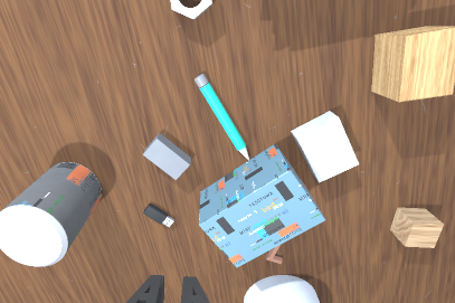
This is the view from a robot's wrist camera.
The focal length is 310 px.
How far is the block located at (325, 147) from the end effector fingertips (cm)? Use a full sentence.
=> From the end effector fingertips to the block located at (325, 147) it is 26.2 centimeters.
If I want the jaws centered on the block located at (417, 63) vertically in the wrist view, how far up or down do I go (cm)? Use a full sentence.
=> The up/down offset of the block located at (417, 63) from the tool axis, in the gripper's frame, is 7.1 centimeters up.
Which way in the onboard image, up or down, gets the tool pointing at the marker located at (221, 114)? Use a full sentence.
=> To line up on the marker located at (221, 114), the camera view shows the gripper should go up.
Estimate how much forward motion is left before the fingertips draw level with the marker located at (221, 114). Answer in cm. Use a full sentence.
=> The marker located at (221, 114) lies ahead of the gripper tips, along the gripper axis, by 23.7 centimeters.
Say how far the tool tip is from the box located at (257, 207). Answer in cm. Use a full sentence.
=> The straight-line distance between the gripper tips and the box located at (257, 207) is 19.8 centimeters.
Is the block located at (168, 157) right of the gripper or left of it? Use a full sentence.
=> Relative to my fingers, the block located at (168, 157) is on my left.
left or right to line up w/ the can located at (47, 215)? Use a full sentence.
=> In this image, the can located at (47, 215) sits on the gripper's left.
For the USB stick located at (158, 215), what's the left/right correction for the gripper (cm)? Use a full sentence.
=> The side-to-side move that centers the gripper on the USB stick located at (158, 215) is 4.7 centimeters left.
